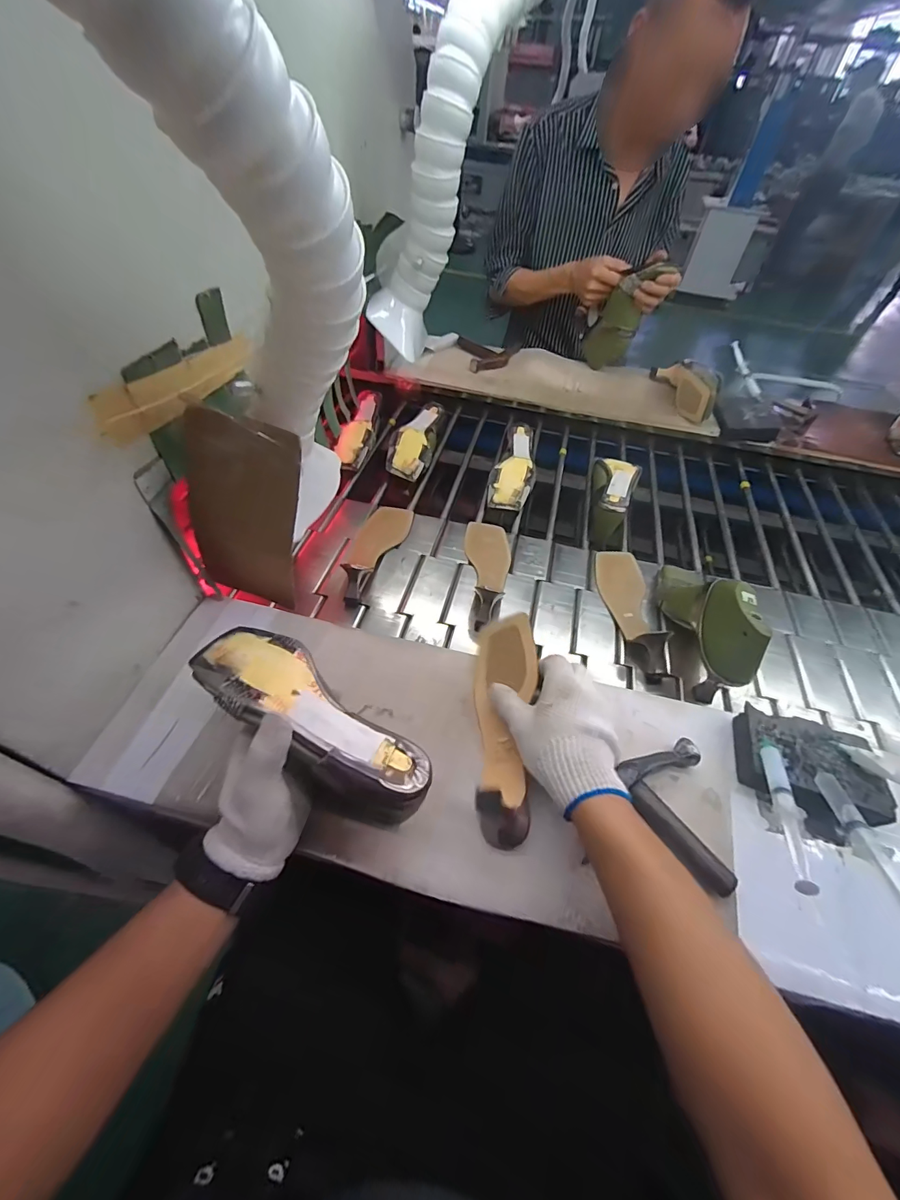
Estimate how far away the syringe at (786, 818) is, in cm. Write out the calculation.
Edge pixels: (768, 740), (812, 896)
Actual size ≈ 14.5 cm
Size in the image = sqrt((812 - 768)^2 + (896 - 740)^2) = 162 px
Focal length ≈ 440 px
Distance = focal length * actual size / size in the image = 440 * 14.5 / 162 = 39.4 cm
